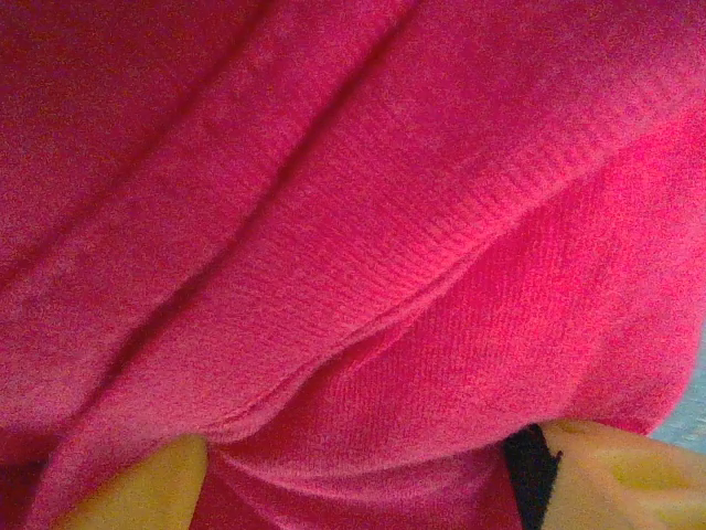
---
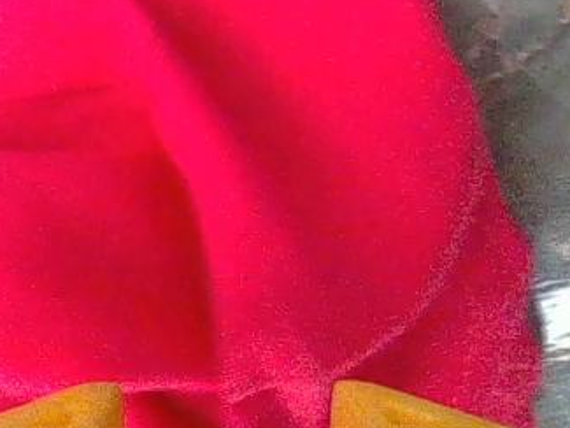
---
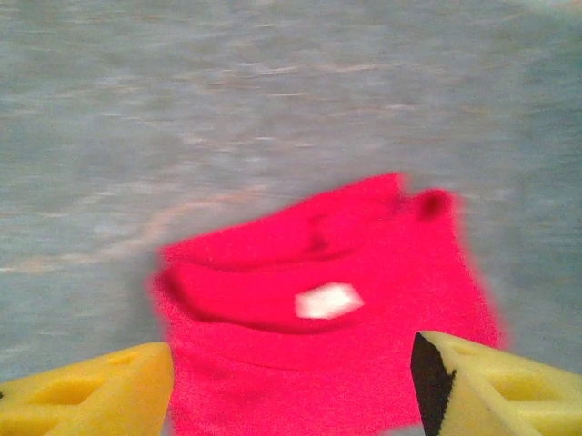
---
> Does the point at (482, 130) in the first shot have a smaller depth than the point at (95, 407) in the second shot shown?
Yes.
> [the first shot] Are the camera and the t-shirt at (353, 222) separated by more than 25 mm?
Yes.
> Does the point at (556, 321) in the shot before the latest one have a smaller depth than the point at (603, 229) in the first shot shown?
No.
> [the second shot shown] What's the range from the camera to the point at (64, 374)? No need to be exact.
101 mm.
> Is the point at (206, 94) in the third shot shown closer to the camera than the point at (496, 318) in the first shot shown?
No.
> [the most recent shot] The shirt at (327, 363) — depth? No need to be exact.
236 mm.
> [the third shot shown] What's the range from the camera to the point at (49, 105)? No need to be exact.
230 mm.
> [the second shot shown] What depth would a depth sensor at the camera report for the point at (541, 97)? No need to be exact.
118 mm.
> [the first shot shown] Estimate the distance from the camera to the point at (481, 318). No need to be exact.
66 mm.
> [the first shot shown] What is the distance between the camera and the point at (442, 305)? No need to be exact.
67 mm.
